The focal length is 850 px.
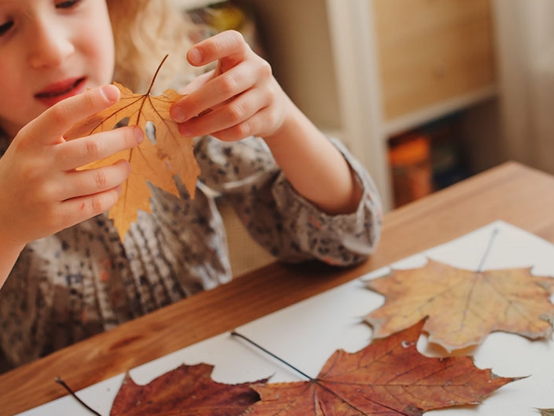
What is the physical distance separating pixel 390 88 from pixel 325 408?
1.38 m

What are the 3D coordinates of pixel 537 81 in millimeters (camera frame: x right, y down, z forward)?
(625, -303, 2001)

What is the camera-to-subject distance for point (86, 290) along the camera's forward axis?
98 centimetres

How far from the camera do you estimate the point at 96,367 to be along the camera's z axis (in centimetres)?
76

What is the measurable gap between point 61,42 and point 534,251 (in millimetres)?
493

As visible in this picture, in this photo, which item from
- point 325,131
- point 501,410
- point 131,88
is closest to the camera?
point 501,410

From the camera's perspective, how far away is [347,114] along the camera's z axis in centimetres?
184

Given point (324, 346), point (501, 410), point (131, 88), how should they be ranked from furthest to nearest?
point (131, 88) > point (324, 346) > point (501, 410)

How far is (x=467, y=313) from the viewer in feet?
2.36

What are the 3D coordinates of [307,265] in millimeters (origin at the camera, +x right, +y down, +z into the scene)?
(32, 58, 866)

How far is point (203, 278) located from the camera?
41.2 inches

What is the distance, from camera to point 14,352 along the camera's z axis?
1000mm

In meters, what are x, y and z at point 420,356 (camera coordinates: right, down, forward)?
(0.11, 0.12, 0.67)

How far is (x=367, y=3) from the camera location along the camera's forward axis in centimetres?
178

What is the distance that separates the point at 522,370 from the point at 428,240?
242 mm

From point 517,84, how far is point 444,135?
0.31 meters

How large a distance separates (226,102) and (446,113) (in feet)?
5.16

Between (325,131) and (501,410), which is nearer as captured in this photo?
(501,410)

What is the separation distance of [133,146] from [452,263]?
0.33m

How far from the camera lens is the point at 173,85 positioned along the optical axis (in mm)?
1089

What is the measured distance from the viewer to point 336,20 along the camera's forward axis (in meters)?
1.76

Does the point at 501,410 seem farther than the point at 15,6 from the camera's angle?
No

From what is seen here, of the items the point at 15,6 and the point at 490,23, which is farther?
the point at 490,23
